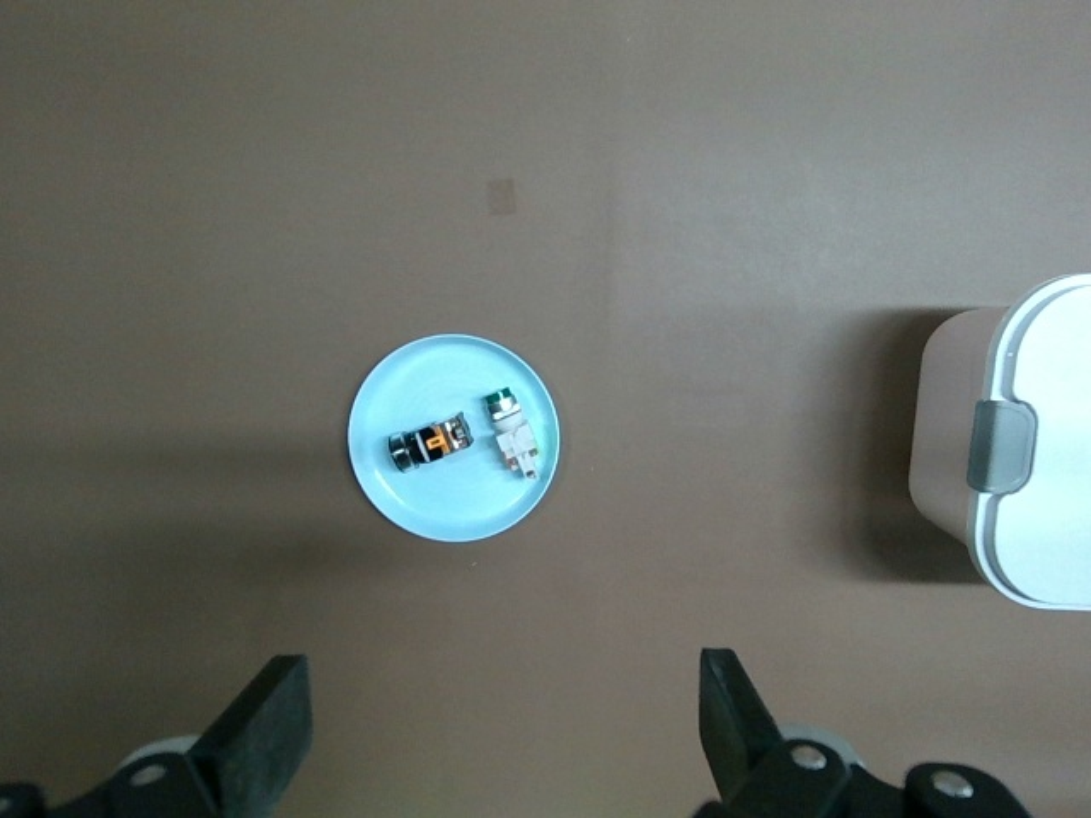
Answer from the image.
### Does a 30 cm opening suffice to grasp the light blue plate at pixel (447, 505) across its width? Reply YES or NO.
YES

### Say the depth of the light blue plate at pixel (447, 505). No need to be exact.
Roughly 60 cm

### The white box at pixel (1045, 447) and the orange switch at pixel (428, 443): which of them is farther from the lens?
The orange switch

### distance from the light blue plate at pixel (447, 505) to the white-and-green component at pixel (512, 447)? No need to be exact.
Roughly 9 cm

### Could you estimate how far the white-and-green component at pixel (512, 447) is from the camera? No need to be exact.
Roughly 56 cm

